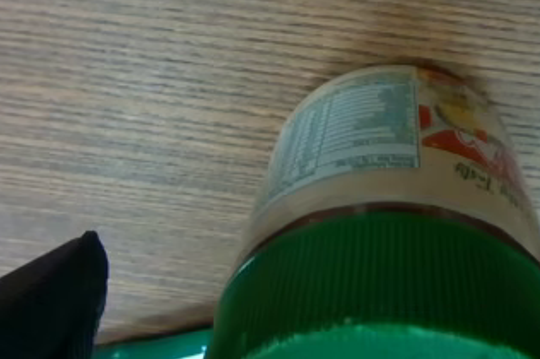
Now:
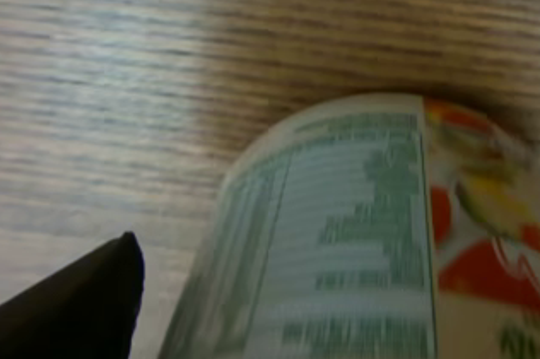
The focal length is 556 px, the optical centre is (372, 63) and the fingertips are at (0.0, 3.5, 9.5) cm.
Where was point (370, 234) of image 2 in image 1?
[382, 123]
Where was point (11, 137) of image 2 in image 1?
[135, 103]
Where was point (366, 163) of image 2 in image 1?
[380, 94]
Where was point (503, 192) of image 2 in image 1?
[465, 113]
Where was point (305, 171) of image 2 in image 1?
[343, 101]
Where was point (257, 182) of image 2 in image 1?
[311, 112]
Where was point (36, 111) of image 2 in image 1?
[154, 84]
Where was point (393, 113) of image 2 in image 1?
[397, 72]
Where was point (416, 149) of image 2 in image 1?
[410, 88]
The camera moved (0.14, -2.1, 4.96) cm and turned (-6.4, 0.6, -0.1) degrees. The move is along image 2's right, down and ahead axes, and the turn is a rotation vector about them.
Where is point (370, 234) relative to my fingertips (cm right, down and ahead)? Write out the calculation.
In image 1: (382, 123)
Lens distortion: small
Corrected for the turn = (382, 123) rotated by (6.4, -0.6, 0.1) degrees = (376, 61)
Parallax in y = 61 − 234 = -173 px
Pixels from centre = 61 − 63 = -2 px
Depth = (focal length × move down − pixels from centre × move ahead) / parallax = (556 × (-2.1) − (-2) × 4.96) / (-173) = (-1167.6 − (-9.92)) / (-173) = -1157.68 / (-173) = 6.7 cm
Right of the camera = (x − centre x) × depth / focal length = (370 − 372) × 6.7 / 556 = 0.0 cm
Down from the camera = (y − centre y) × depth / focal length = (234 − 63) × 6.7 / 556 = 2.1 cm
From the fingertips = (right, down, depth) − fingertips = (0.0, 2.1, 6.7) − (0.0, 3.5, 9.5) = (0.0, -1.4, -2.8) cm
Between the fingers? no
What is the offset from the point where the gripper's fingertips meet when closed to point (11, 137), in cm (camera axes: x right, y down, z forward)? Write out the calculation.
In image 1: (135, 103)
Lens distortion: small
Corrected for the turn = (135, 103) rotated by (6.4, -0.6, 0.1) degrees = (128, 40)
Parallax in x = 128 − 11 = 117 px
Pixels from centre = 128 − 372 = -244 px
Depth = (focal length × move right − pixels from centre × move ahead) / parallax = (556 × 0.14 − (-244) × 4.96) / 117 = (77.84 − (-1210.24)) / 117 = 1288.08 / 117 = 11.0 cm
Right of the camera = (x − centre x) × depth / focal length = (11 − 372) × 11.0 / 556 = -7.1 cm
Down from the camera = (y − centre y) × depth / focal length = (137 − 63) × 11.0 / 556 = 1.5 cm
From the fingertips = (right, down, depth) − fingertips = (-7.1, 1.5, 11.0) − (0.0, 3.5, 9.5) = (-7.1, -2.0, 1.5) cm
Between the fingers? no
